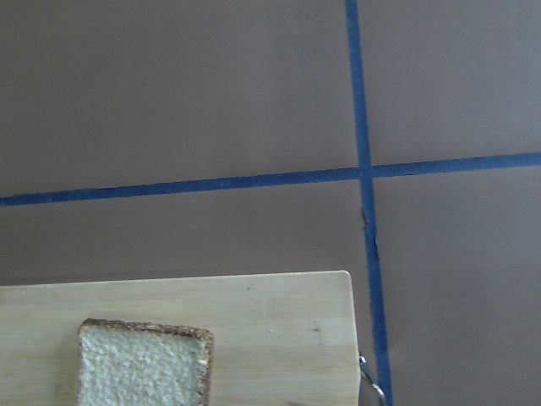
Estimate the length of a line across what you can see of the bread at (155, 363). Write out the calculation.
True span ≈ 11.1 cm
Endpoints: (81, 362), (209, 364)
Span in pixels = √((209 − 81)² + (364 − 362)²) = 128 px
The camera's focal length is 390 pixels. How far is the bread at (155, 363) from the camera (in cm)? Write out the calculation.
Distance = focal length × true span / span in pixels = 390 × 11.1 / 128 = 33.8 cm
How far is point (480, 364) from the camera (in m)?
0.301
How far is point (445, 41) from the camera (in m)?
0.331
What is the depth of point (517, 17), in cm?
32.5
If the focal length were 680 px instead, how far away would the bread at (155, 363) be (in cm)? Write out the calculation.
Distance = focal length × true span / span in pixels = 680 × 11.1 / 128 = 59.0 cm
